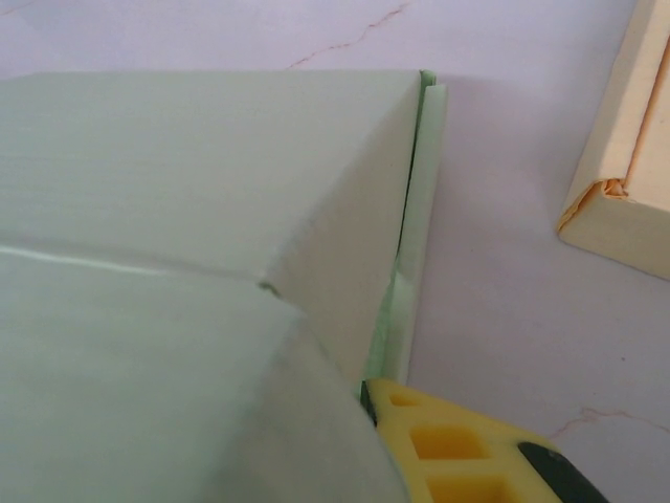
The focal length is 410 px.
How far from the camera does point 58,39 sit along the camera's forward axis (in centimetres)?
21.9

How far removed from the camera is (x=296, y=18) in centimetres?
18.5

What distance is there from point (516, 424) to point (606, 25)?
5.70 inches

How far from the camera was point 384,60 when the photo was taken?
167 millimetres

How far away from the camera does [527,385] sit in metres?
0.125

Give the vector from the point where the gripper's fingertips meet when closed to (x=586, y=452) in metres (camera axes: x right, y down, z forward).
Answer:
(0.072, 0.024, 0.023)

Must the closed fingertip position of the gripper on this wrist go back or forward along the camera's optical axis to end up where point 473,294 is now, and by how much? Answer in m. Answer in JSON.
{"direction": "forward", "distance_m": 0.042}

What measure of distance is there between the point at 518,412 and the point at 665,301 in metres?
0.055

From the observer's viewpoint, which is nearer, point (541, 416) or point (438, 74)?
point (541, 416)

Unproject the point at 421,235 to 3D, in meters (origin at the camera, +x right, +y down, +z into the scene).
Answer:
(0.029, -0.005, 0.133)

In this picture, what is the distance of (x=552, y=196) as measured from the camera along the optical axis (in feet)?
0.453

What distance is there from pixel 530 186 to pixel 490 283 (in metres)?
0.037

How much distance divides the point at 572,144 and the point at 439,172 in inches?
1.80

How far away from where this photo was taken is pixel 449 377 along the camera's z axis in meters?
0.131

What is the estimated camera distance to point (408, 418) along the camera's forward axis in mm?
72

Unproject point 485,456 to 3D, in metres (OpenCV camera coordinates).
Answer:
(0.023, 0.031, 0.063)

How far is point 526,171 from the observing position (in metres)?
0.142

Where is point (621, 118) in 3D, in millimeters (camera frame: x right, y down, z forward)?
(71, -32, 100)

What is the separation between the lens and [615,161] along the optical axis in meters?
0.097

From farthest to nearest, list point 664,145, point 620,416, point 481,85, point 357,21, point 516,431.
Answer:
point 357,21, point 481,85, point 620,416, point 664,145, point 516,431

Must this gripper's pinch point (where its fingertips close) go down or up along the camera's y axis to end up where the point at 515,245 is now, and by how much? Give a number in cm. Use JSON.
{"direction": "up", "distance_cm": 3.6}

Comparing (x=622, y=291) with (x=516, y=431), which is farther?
(x=622, y=291)

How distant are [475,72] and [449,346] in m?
0.103

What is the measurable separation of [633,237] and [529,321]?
0.038 meters

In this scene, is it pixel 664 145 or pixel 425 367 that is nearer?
pixel 664 145

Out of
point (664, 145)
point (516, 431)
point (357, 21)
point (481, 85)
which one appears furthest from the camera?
point (357, 21)

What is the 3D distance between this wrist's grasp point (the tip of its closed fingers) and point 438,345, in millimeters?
52
